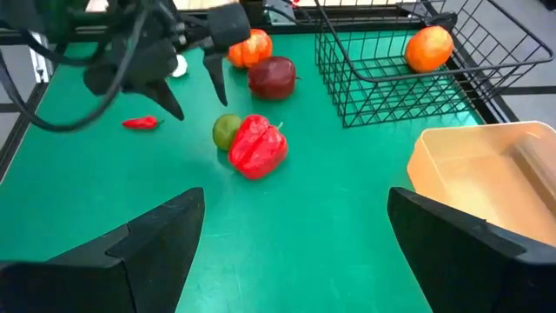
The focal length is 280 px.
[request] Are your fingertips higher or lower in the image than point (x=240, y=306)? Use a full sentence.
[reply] In the image, the fingertips appear higher than point (x=240, y=306).
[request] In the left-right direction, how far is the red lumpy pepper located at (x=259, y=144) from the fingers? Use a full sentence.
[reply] Laterally, the red lumpy pepper located at (x=259, y=144) lies away from the gripper tips by 3.2 centimeters to the left.
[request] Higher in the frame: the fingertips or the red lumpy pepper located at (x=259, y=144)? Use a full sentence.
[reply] In the frame, the red lumpy pepper located at (x=259, y=144) appears higher than the fingertips.
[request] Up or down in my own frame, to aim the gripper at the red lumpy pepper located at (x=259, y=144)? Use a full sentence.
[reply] In the gripper's own frame, the vertical direction toward the red lumpy pepper located at (x=259, y=144) is down.
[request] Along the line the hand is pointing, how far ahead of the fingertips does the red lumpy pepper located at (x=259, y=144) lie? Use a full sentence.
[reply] Projected onto the approach axis, the distance from the fingertips to the red lumpy pepper located at (x=259, y=144) comes to 23.8 centimeters.
